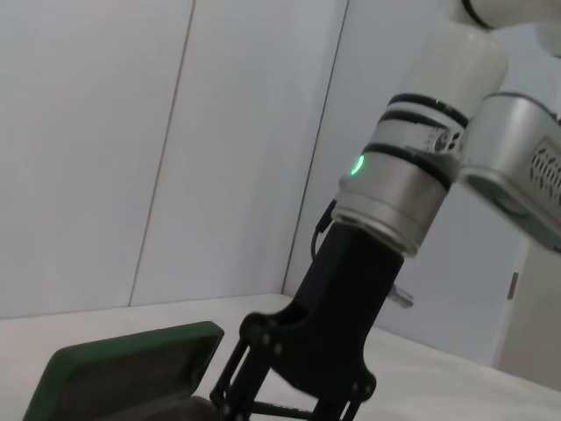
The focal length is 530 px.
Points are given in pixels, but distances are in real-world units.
* **est. distance the spot at (130, 351) to the spot at (139, 93):** 395 mm
* **the spot at (508, 403) to the spot at (447, 82) straight line:** 495 mm
* **camera depth of the spot at (24, 235):** 560 mm
